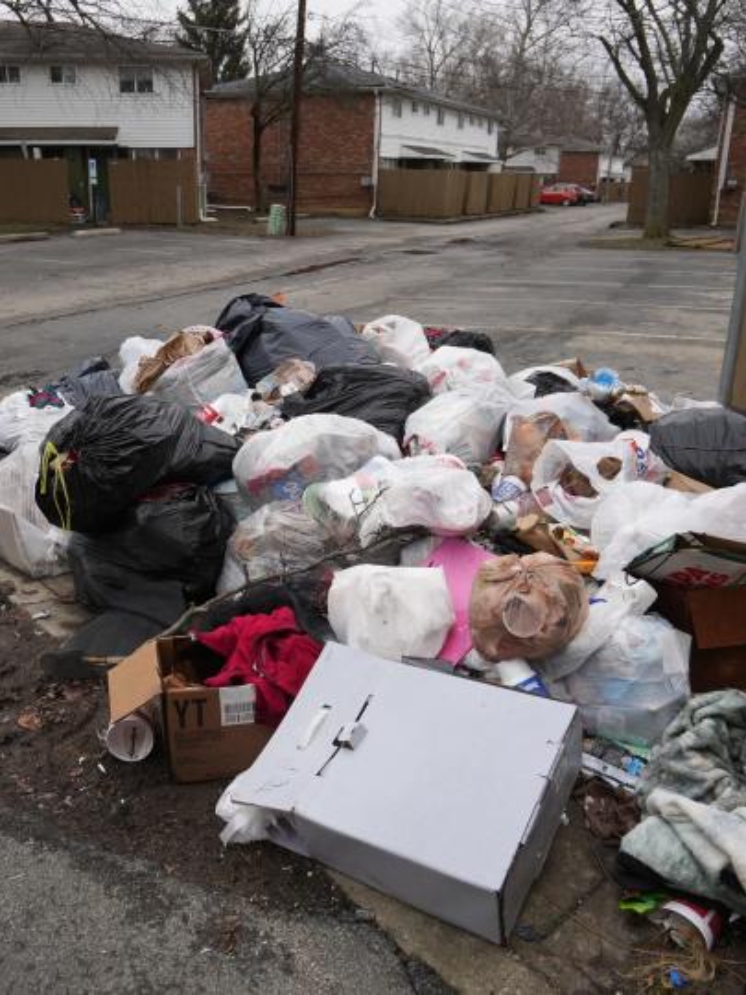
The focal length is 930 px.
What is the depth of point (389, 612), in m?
2.816
